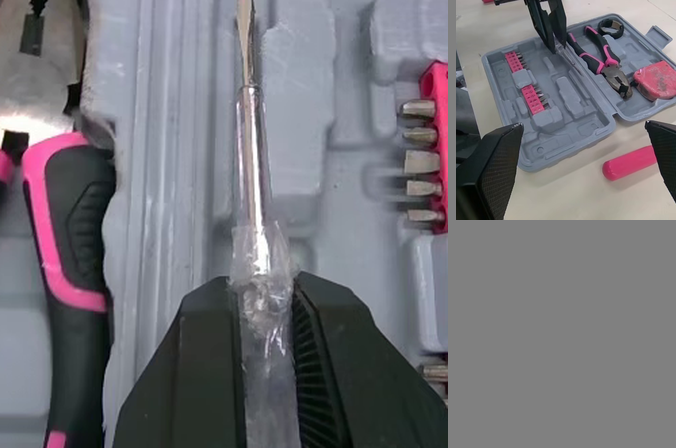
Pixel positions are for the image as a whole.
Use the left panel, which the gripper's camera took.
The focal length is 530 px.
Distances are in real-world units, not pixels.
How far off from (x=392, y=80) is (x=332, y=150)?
26 mm

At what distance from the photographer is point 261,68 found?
14.0cm

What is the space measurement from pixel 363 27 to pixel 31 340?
0.121 metres

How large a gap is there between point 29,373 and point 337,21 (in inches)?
4.98

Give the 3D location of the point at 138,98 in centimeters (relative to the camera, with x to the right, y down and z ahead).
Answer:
(-2.2, -3.2, 13.5)

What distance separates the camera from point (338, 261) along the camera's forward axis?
13.2 centimetres

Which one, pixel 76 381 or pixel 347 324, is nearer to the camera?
pixel 347 324

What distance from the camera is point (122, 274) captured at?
0.399ft

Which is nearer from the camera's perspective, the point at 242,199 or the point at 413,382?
the point at 413,382

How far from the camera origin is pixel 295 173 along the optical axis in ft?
0.432

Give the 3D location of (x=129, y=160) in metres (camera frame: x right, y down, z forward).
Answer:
(-0.023, -0.015, 0.131)

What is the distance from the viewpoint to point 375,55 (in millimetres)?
144

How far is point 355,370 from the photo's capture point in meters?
0.067

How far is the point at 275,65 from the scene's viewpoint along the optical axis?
0.459 ft

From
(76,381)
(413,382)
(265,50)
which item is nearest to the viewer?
(413,382)

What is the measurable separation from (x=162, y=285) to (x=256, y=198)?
33 mm

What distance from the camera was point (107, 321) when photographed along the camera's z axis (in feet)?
0.392
